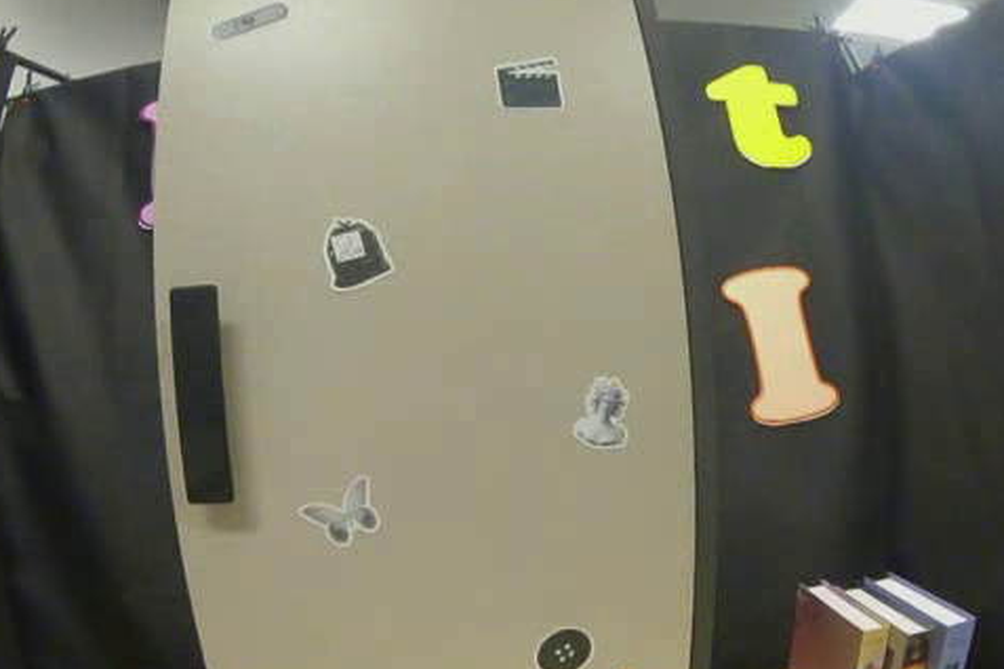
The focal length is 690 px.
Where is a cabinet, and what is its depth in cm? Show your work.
Location: (426, 371)
Edges: (164, 390), (694, 344)
Apparent size = sqrt((694 - 164)^2 + (390 - 344)^2) = 532 px
Actual size: about 34.0 cm
Distance from the camera = focal length * actual size / apparent size = 690 * 34.0 / 532 = 44.1 cm
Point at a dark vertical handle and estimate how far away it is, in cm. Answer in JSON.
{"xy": [201, 394], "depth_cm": 40.3}
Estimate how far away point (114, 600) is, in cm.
109.9
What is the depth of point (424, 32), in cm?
42.5
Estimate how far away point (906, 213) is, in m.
1.035
